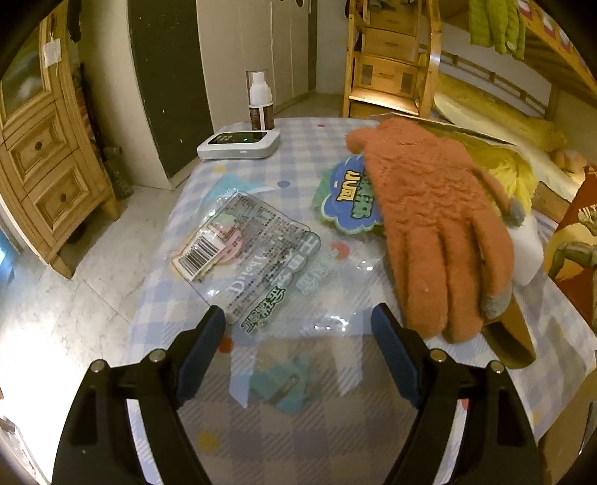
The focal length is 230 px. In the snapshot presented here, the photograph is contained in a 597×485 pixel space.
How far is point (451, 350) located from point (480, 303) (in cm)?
3.2

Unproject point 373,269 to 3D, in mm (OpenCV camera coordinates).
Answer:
(48, 10, 140)

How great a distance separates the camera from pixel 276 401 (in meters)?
0.092

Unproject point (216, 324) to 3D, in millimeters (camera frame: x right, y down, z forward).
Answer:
(-39, 34, 102)

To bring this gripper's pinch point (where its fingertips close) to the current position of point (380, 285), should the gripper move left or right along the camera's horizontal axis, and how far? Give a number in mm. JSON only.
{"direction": "right", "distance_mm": 50}

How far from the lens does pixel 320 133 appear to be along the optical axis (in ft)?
0.930

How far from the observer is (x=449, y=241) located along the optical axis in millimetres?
98

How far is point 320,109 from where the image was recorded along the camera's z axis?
168.9 centimetres

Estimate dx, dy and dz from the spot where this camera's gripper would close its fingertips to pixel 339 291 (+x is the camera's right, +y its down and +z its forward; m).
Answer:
(0.025, -0.012, 0.000)

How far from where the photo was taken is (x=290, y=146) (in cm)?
25.4

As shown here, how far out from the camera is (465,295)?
92mm

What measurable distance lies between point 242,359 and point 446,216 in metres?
0.129

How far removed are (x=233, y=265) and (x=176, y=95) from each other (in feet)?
3.325

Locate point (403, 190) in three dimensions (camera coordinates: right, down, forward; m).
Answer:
(0.062, -0.036, 0.121)

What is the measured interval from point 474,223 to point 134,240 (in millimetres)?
986

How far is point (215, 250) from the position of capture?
15.3 cm

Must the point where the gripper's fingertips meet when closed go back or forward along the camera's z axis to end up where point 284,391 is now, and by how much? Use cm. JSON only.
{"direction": "back", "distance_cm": 3.5}

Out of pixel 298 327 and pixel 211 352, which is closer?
pixel 211 352

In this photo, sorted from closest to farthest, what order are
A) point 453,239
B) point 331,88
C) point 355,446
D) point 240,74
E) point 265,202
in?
point 355,446, point 453,239, point 265,202, point 240,74, point 331,88

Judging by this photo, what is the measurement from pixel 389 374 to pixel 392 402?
0.050 feet

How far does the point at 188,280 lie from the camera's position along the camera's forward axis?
138 millimetres

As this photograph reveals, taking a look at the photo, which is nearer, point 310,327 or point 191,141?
point 310,327

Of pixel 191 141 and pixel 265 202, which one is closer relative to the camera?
pixel 265 202

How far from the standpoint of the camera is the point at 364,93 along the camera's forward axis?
1110mm

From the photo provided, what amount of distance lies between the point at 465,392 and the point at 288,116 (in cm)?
183.3

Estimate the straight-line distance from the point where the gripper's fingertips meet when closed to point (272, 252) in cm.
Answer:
4.3

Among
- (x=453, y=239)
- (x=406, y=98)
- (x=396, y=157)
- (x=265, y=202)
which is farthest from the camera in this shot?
(x=406, y=98)
